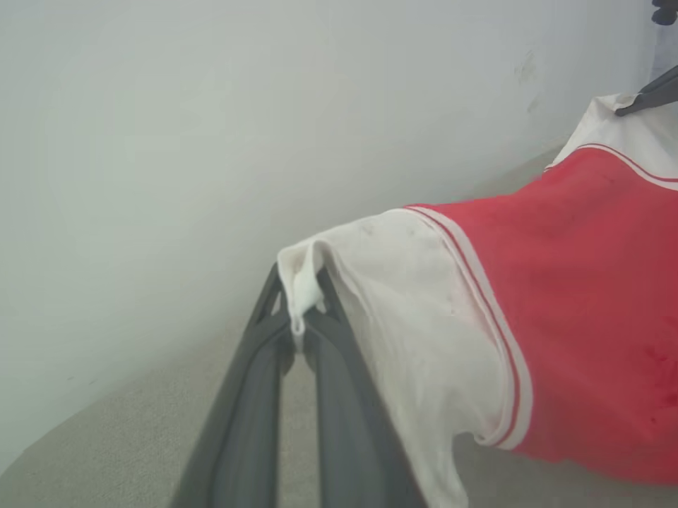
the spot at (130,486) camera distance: 30 centimetres.
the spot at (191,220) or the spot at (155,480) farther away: The spot at (191,220).
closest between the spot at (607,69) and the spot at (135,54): The spot at (135,54).
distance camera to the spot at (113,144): 47 centimetres.
